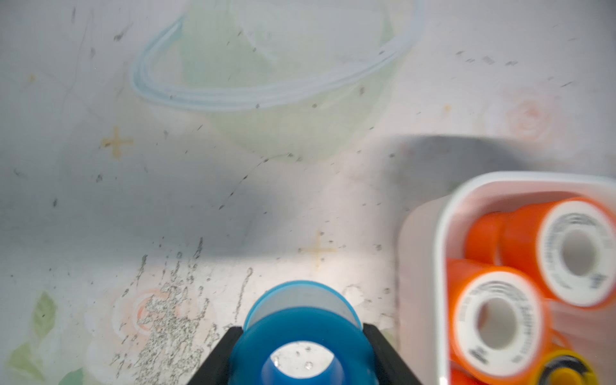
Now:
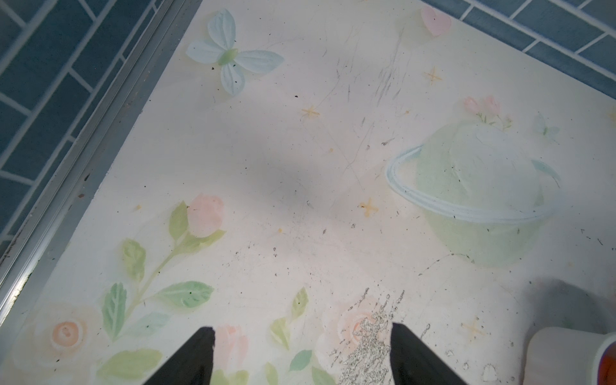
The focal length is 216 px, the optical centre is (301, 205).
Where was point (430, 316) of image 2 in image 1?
[250, 257]
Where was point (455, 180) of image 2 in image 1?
[249, 52]
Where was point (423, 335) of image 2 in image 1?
[244, 286]
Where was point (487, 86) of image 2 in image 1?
out of view
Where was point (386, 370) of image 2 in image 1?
[200, 350]
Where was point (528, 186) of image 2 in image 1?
[369, 18]
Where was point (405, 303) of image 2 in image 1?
[208, 255]
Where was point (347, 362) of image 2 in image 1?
[140, 362]
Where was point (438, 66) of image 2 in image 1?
out of view
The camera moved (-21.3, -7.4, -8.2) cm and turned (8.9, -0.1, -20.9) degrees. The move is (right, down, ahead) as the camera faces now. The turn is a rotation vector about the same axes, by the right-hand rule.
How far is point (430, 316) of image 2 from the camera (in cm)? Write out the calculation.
Match in image 1: (250, 257)
Lens distortion: small, but non-square pixels can throw off triangulation
Depth by eye ≈ 25.6 cm
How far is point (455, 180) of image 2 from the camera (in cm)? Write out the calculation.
Match in image 1: (249, 52)
Lens distortion: small, but non-square pixels can throw off triangulation
Depth by eye ≈ 29.5 cm
